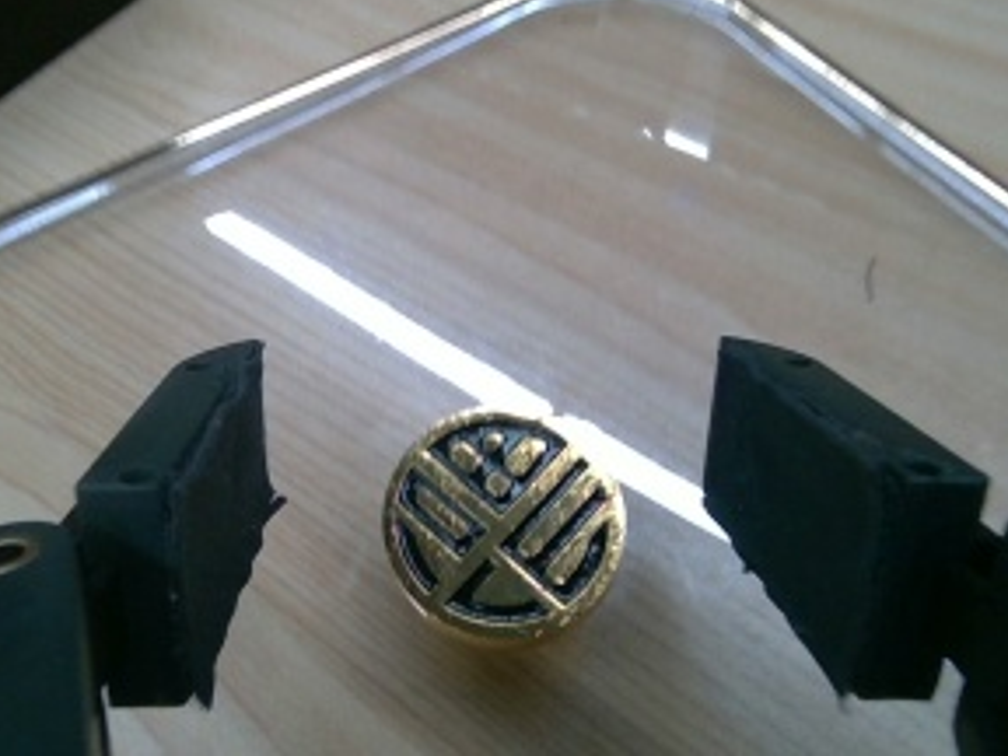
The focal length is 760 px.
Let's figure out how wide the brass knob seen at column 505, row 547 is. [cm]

About 3.2 centimetres, judging by the image.

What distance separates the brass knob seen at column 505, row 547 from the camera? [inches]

I'd say 3.9 inches.

